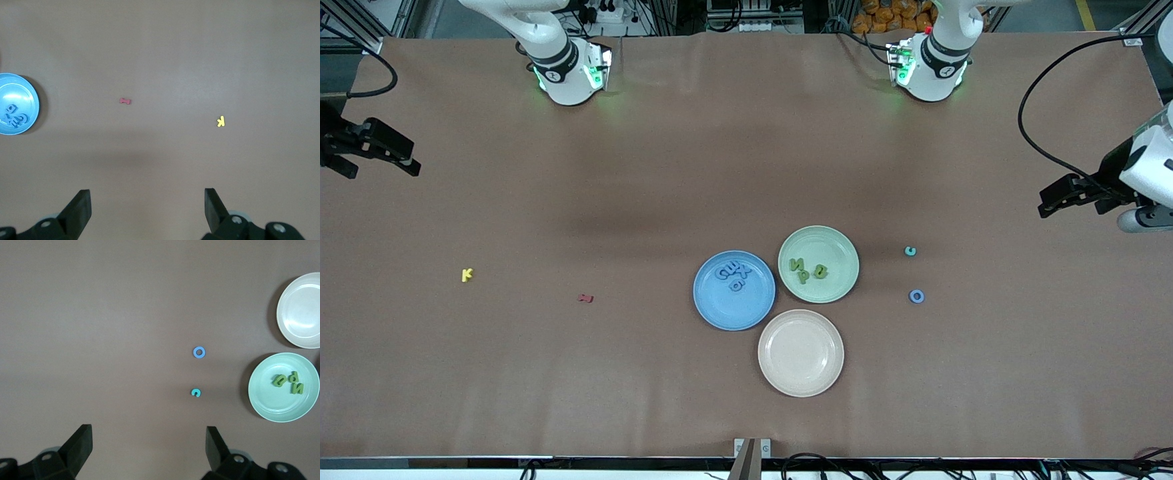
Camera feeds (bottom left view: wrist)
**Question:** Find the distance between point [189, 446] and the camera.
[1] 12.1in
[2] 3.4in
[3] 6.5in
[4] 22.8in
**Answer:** [4]

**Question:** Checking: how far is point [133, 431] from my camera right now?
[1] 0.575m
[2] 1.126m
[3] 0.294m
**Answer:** [1]

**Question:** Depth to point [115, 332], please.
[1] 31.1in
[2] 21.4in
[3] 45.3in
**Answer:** [2]

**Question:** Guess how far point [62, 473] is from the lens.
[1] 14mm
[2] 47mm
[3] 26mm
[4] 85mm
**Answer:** [4]

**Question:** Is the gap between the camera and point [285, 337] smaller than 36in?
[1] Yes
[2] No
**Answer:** [1]

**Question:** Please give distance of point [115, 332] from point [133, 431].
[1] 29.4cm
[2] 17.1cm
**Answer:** [1]

